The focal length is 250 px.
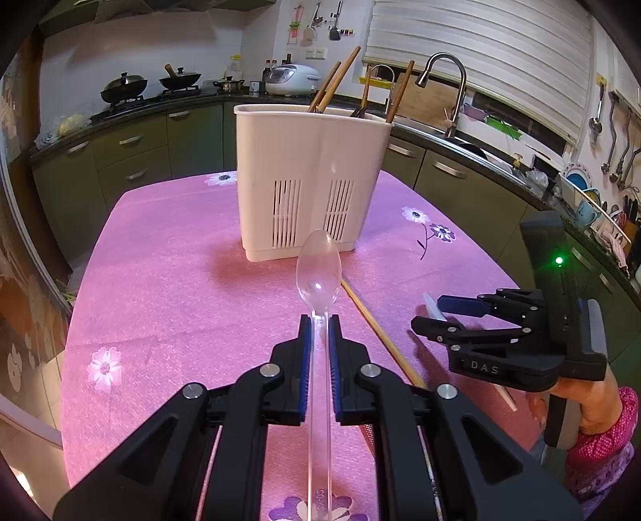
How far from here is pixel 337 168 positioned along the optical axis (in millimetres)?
211

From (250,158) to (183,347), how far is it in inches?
6.47

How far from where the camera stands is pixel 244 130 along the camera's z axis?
0.540 ft

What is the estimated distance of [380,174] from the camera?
532mm

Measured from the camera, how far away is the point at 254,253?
10.02 inches

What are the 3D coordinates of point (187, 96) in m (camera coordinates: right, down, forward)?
(-0.849, -1.083, 1.167)

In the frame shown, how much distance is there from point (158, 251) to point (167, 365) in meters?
0.15

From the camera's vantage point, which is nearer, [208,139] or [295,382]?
[295,382]

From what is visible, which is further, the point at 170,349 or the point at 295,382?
the point at 170,349

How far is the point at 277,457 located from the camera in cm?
12.6

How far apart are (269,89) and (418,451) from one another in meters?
1.56

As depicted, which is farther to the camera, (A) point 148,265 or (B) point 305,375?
(A) point 148,265

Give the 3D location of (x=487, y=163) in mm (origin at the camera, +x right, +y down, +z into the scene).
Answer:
(574, -339, 645)

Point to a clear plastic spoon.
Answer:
(319, 273)

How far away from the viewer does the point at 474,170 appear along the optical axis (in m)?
0.66

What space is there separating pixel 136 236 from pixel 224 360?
8.79 inches

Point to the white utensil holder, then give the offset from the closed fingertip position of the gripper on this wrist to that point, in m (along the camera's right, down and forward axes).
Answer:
(309, 180), offset (-0.008, -0.108, 0.082)

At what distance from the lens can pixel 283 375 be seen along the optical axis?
7.8 cm

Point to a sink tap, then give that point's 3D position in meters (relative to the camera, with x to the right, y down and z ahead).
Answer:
(462, 84), at (0.676, -0.838, 0.780)

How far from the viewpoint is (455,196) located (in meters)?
0.74
